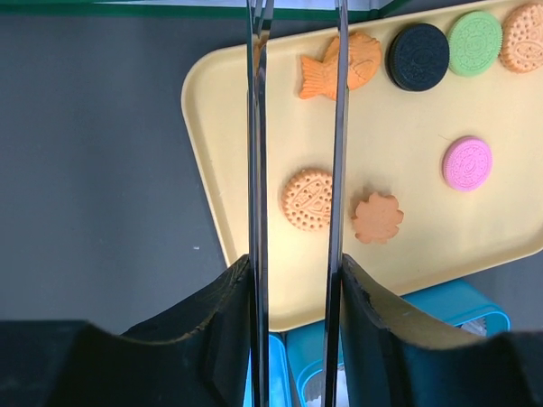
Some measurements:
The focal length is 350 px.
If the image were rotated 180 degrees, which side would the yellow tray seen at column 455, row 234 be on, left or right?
left
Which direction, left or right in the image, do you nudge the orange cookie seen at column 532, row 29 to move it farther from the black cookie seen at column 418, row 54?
right
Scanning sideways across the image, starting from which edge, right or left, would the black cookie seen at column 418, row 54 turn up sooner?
right
